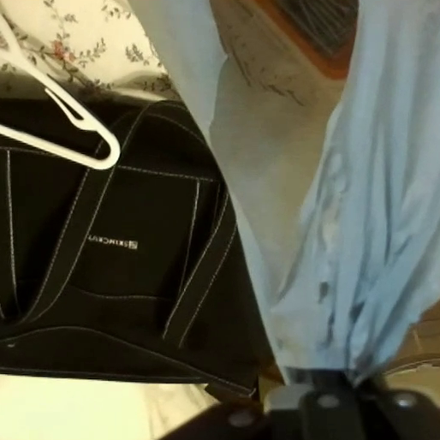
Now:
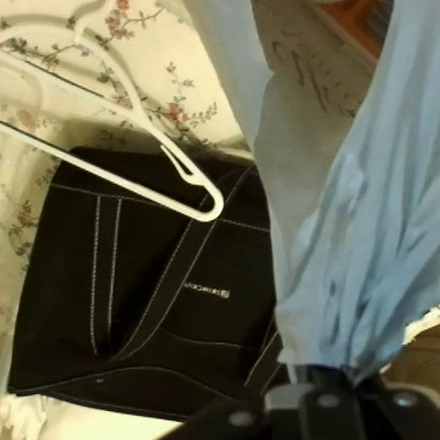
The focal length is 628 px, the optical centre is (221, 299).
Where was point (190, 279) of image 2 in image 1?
[94, 232]
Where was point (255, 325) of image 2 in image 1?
[168, 274]
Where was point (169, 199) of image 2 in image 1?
[62, 148]
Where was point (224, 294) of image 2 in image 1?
[132, 244]
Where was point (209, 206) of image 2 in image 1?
[105, 153]
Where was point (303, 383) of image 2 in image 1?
on the gripper
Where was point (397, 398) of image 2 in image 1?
on the gripper
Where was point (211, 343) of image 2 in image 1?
[125, 297]
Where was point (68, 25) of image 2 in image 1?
out of view
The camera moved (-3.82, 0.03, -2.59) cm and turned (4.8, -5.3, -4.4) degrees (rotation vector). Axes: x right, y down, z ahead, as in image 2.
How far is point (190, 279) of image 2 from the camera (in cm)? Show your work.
Match in image 1: (94, 232)
Lens distortion: small
With the camera's turn undone = (94, 232) rotated by (-4.8, 5.3, 4.4) degrees = (157, 278)
Shift in x = 157 - 190 = -33 px
Pixels from centre = 157 - 221 = -64 px
Depth = (focal length * move right - pixels from centre * move ahead) / shift = (628 * (-3.82) - (-64) * (-2.59)) / (-33) = (-2398.96 - 165.76) / (-33) = -2564.72 / (-33) = 77.7 cm
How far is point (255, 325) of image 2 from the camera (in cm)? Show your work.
Match in image 1: (168, 274)
Lens distortion: small
With the camera's turn undone = (168, 274) rotated by (-4.8, 5.3, 4.4) degrees = (226, 325)
Shift in x = 226 - 255 = -29 px
Pixels from centre = 226 - 221 = 5 px
Depth = (focal length * move right - pixels from centre * move ahead) / shift = (628 * (-3.82) - 5 * (-2.59)) / (-29) = (-2398.96 - (-12.95)) / (-29) = -2386.01 / (-29) = 82.3 cm
